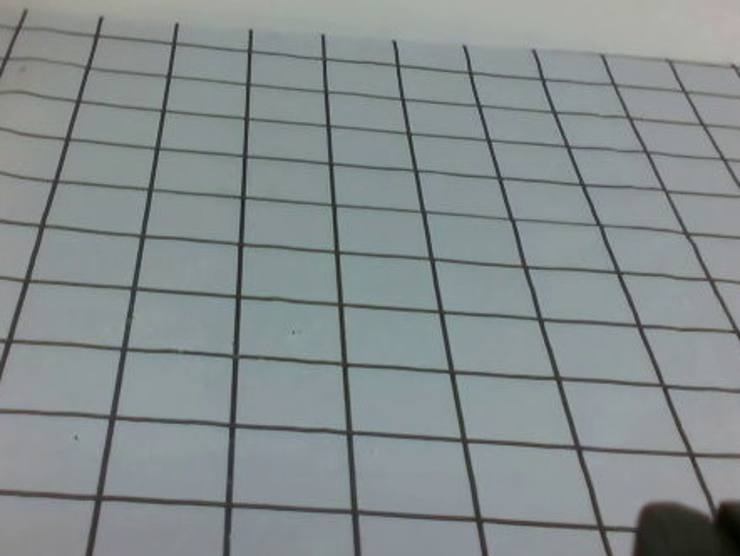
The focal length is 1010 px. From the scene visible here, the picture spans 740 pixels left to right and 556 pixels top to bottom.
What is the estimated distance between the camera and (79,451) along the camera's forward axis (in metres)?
0.407

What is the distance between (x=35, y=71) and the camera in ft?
2.098

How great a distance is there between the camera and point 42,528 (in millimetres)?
376

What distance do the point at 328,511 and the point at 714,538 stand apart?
0.313 metres

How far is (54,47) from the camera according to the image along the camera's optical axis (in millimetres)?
667

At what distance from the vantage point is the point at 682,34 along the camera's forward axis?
80.5 centimetres

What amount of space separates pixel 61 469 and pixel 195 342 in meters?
0.095

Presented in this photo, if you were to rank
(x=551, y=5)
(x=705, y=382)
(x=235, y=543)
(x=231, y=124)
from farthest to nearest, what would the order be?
(x=551, y=5) > (x=231, y=124) > (x=705, y=382) > (x=235, y=543)

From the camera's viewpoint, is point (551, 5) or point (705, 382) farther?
point (551, 5)

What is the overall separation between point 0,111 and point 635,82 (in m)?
0.455

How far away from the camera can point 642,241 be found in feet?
1.993

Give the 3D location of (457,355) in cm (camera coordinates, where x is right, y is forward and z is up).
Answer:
(4.3, 49.7, -3.8)

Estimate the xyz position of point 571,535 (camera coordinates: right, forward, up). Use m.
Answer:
(0.082, 0.422, -0.106)

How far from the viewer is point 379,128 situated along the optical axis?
0.660 meters

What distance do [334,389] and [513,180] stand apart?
0.233m

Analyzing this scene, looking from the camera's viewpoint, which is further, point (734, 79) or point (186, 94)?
point (734, 79)

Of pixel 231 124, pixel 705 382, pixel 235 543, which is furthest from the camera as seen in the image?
pixel 231 124

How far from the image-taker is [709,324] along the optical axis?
55.7 centimetres

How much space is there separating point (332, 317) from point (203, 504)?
135mm

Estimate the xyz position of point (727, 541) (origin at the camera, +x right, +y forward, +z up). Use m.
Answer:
(0.036, 0.105, -0.027)

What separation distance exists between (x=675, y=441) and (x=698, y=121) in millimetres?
337

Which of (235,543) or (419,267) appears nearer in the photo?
(235,543)

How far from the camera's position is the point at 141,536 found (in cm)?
38.0
